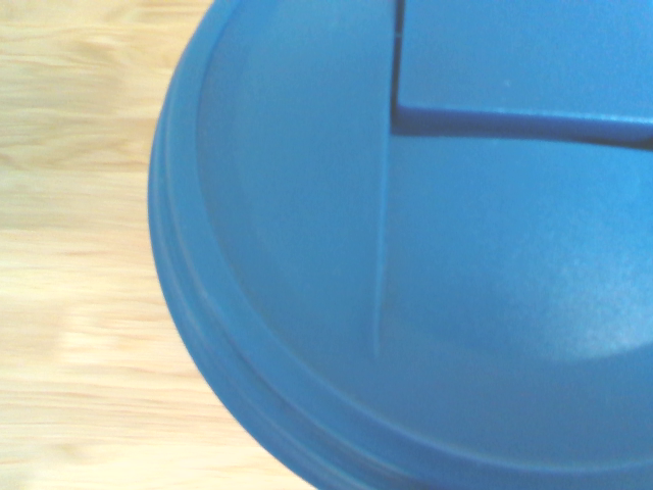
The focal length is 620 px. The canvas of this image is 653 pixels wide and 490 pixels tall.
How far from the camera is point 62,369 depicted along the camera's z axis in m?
0.42

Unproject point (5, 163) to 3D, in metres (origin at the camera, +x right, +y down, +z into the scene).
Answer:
(-0.251, -0.059, 0.487)

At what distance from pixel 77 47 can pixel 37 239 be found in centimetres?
18.0

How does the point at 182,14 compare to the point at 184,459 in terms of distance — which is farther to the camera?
the point at 182,14

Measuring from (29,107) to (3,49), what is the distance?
69 millimetres

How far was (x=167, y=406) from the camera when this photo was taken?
16.18 inches

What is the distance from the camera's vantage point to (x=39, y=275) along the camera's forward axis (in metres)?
0.45

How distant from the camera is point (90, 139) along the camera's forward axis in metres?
0.49

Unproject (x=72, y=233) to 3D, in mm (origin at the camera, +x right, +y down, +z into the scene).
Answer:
(-189, -4, 462)

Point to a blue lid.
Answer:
(430, 245)

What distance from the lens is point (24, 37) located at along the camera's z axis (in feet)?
1.77

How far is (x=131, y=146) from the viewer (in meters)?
0.49

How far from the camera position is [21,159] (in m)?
0.49

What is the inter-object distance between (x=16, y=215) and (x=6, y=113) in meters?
0.10

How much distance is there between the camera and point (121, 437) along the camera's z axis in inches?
15.88

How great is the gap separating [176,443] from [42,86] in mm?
315
